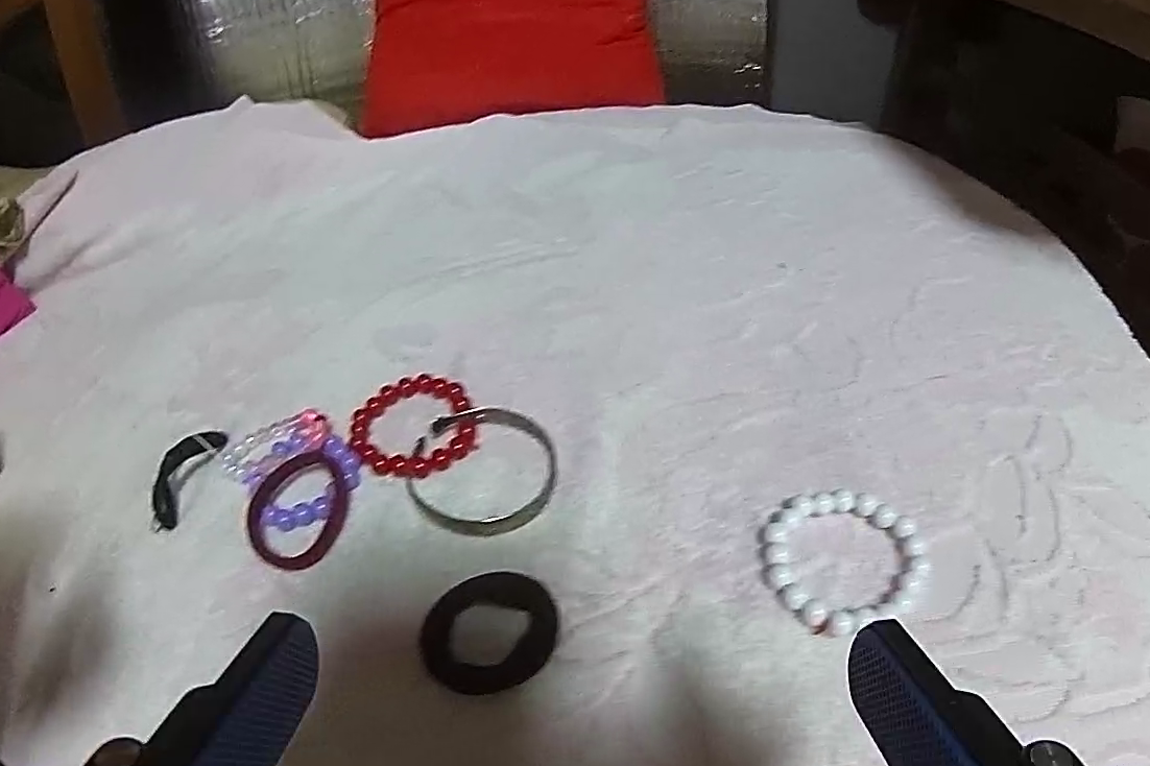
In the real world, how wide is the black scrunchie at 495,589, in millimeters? 50 millimeters
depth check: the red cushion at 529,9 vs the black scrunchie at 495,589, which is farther The red cushion
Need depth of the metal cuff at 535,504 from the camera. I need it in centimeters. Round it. 26 centimeters
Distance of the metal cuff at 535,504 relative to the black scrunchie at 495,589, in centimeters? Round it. 4 centimeters
